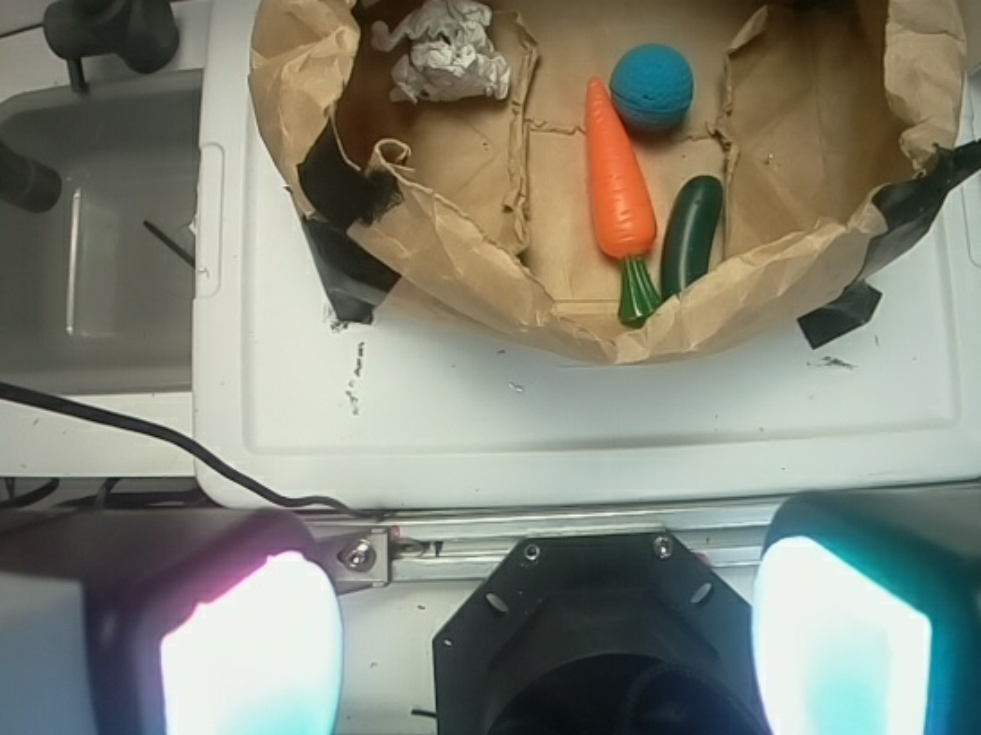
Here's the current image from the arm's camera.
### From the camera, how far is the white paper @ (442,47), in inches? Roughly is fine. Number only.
10

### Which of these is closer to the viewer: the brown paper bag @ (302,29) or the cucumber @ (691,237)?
brown paper bag

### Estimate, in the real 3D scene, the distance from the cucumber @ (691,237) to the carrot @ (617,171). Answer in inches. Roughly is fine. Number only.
2

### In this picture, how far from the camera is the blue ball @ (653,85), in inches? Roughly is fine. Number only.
11

